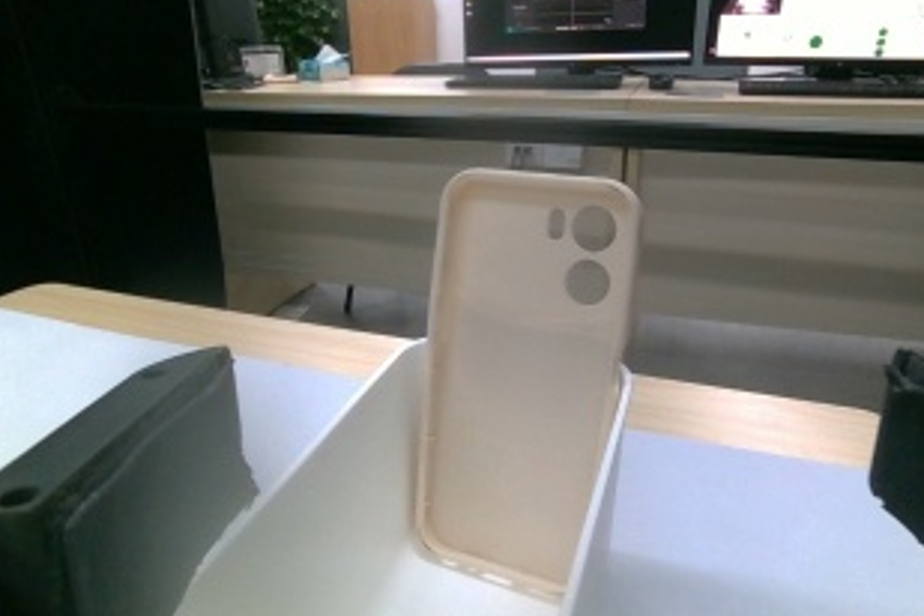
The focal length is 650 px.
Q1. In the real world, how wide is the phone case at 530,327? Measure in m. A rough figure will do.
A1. 0.08 meters

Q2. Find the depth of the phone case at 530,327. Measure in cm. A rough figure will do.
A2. 26 centimeters

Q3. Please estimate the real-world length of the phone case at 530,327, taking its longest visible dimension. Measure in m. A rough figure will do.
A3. 0.17 meters

